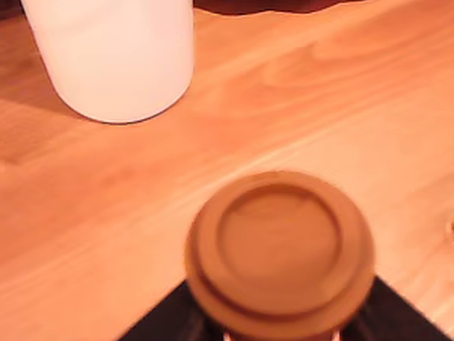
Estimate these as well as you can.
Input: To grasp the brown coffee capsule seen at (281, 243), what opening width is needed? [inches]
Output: Around 1.0 in across.
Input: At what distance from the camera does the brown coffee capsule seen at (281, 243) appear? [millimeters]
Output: 96 mm, roughly.
